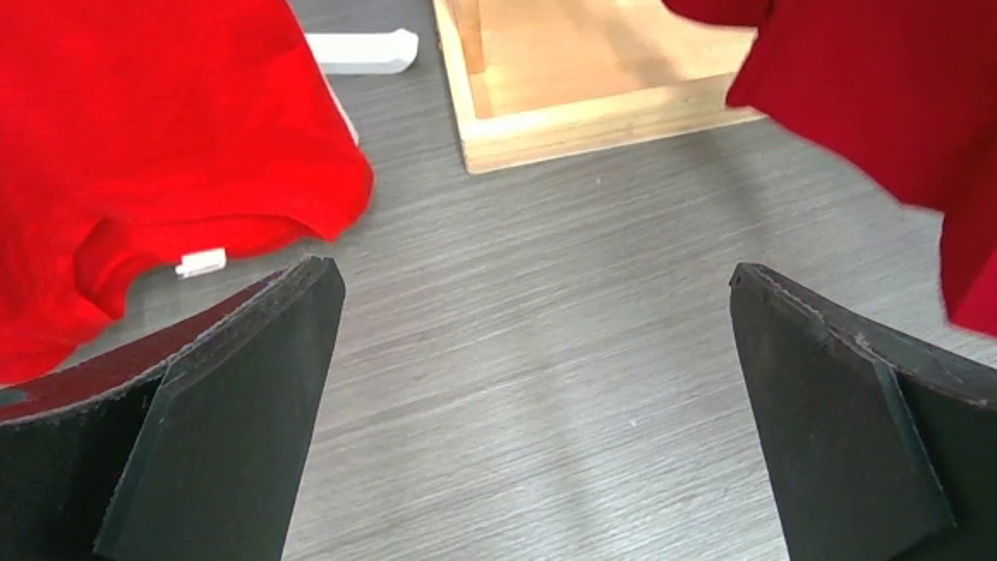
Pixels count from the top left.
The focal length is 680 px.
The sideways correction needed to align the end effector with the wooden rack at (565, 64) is 21 millimetres to the right.
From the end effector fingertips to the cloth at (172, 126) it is 276 millimetres.
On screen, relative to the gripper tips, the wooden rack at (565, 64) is higher.
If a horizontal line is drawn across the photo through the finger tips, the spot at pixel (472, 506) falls below it.
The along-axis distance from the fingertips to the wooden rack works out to 376 millimetres.
